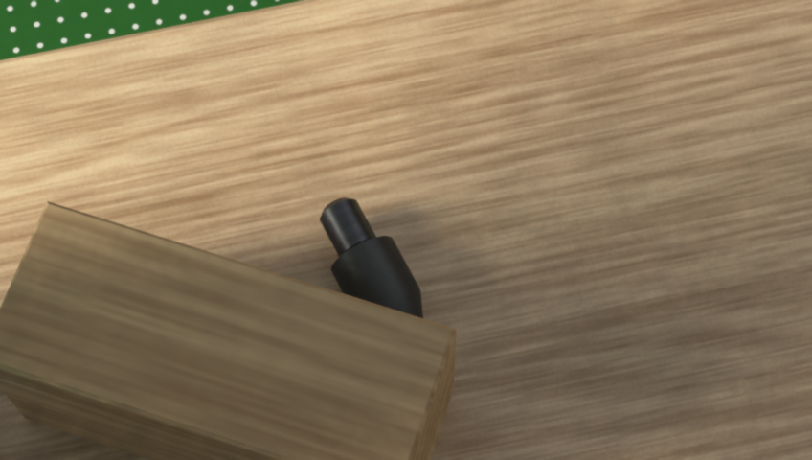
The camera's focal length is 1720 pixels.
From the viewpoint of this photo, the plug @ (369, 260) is 39.1 centimetres away.
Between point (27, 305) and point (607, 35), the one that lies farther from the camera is point (607, 35).
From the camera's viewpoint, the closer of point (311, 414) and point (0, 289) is point (311, 414).
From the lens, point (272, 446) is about 34.4 centimetres away.
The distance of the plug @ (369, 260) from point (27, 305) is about 7.9 centimetres.
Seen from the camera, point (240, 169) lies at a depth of 41.7 centimetres.
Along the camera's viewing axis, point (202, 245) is 41.0 centimetres out.
